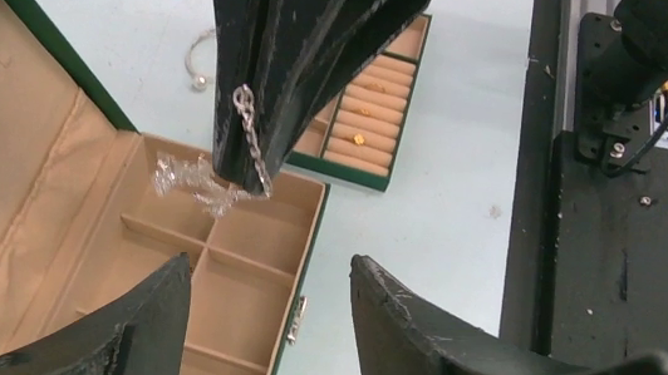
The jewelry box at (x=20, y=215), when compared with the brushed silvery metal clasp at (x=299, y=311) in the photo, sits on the left.
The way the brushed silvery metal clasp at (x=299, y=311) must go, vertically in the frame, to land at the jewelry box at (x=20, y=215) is up.
